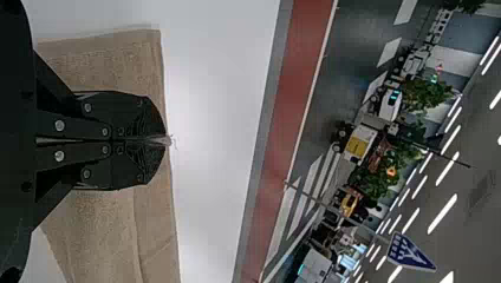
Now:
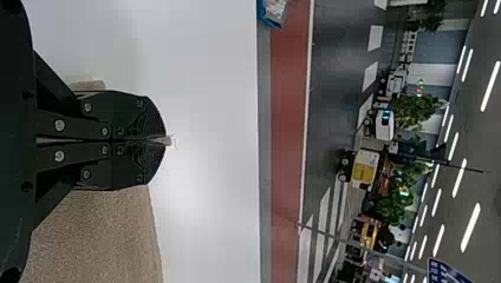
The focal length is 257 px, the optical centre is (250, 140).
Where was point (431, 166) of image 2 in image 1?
[425, 153]
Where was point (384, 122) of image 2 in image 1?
[391, 101]
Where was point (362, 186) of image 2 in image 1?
[352, 160]
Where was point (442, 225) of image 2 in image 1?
[418, 208]
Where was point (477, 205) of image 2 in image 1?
[455, 196]
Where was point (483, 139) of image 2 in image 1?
[482, 136]
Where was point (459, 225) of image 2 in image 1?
[432, 211]
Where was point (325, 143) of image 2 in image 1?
[327, 111]
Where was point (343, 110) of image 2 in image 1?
[352, 82]
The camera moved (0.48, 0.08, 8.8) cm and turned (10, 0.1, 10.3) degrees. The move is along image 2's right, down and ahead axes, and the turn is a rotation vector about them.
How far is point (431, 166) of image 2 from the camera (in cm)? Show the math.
Same point in image 1: (425, 153)
Lens distortion: small
Corrected for the turn = (425, 153) rotated by (-10, -0.1, -10.3) degrees = (430, 166)
Disparity in x = 430 − 431 = -1 px, too small to triangulate
Depth ≈ 1183.3 cm
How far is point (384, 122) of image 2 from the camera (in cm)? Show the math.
Same point in image 1: (391, 101)
Lens distortion: small
Corrected for the turn = (391, 101) rotated by (-10, -0.1, -10.3) degrees = (383, 122)
Disparity in x = 383 − 384 = -1 px, too small to triangulate
Depth ≈ 674.4 cm
